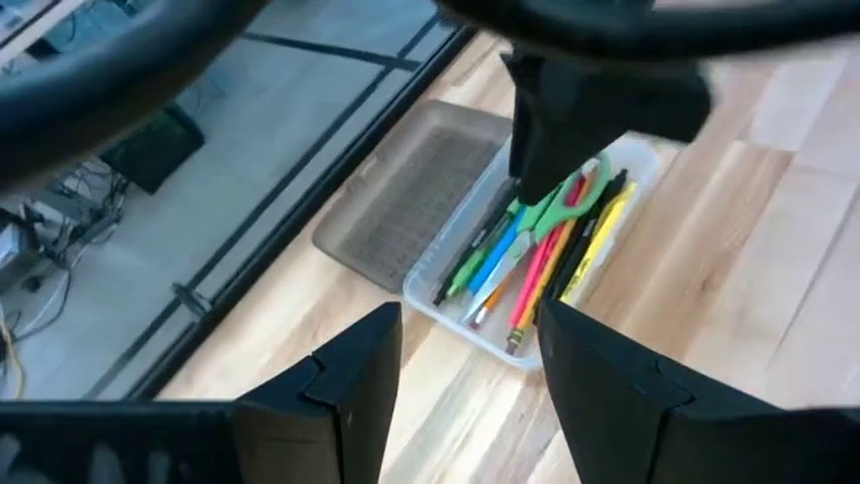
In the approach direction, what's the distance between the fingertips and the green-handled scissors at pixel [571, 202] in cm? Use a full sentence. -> Looking down the gripper's axis, the fingertips are behind the green-handled scissors at pixel [571, 202] by 27.2 centimetres.
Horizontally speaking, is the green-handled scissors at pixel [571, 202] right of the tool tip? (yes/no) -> yes
